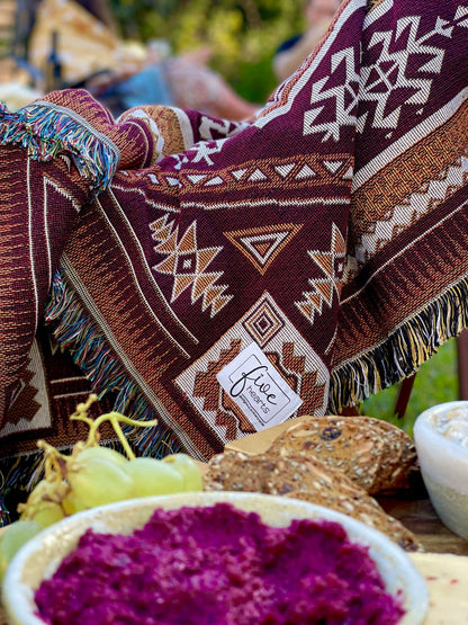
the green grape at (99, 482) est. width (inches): 0.9
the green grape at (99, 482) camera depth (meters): 0.606
